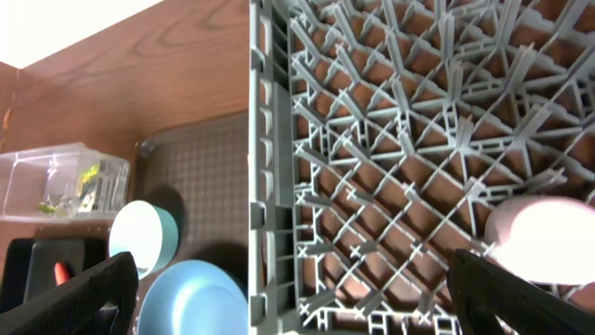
Q: Fingertips to the plate at (195,303): how far?
A: Around 415 millimetres
